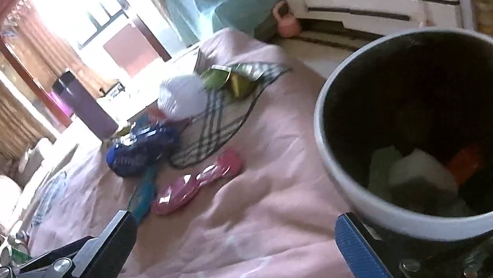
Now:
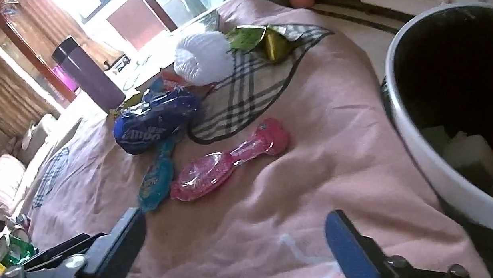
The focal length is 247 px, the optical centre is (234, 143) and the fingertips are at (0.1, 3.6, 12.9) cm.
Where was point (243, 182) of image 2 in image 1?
[205, 199]
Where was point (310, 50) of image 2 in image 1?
[267, 88]
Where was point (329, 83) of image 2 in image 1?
[276, 117]
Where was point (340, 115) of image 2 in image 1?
[280, 143]
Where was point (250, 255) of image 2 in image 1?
[206, 254]
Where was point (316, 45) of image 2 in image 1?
[273, 83]
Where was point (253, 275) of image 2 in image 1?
[207, 269]
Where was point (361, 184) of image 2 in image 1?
[289, 198]
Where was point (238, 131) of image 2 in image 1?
[205, 158]
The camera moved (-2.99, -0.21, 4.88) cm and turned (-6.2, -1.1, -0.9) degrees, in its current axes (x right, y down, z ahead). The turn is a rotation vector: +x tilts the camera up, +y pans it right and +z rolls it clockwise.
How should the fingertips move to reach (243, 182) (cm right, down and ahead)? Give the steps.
Same point in image 1: (205, 199)
Lens distortion: small
With the camera's turn undone = (205, 199) rotated by (6.2, 1.1, 0.9) degrees = (210, 171)
Parallax in x = 210 − 243 = -33 px
Pixels from centre = 210 − 234 = -24 px
Depth = (focal length × move right − pixels from centre × move ahead) / parallax = (247 × (-2.99) − (-24) × 4.88) / (-33) = (-738.53 − (-117.12)) / (-33) = -621.41 / (-33) = 18.8 cm
Right of the camera = (x − centre x) × depth / focal length = (243 − 234) × 18.8 / 247 = 0.7 cm
Down from the camera = (y − centre y) × depth / focal length = (182 − 143) × 18.8 / 247 = 3.0 cm
From the fingertips = (right, down, depth) − fingertips = (0.7, 3.0, 18.8) − (0.1, 3.6, 12.9) = (0.6, -0.6, 5.9) cm
Between the fingers? no
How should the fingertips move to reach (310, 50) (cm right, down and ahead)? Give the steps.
Same point in image 1: (267, 88)
Lens distortion: too large to triangulate
Depth by eye ≈ 22.1 cm
Right of the camera ≈ 7.5 cm
Down from the camera ≈ -9.0 cm
From the fingertips = (right, down, depth) − fingertips = (7.5, -9.0, 22.1) − (0.1, 3.6, 12.9) = (7.4, -12.6, 9.2) cm
Between the fingers? no
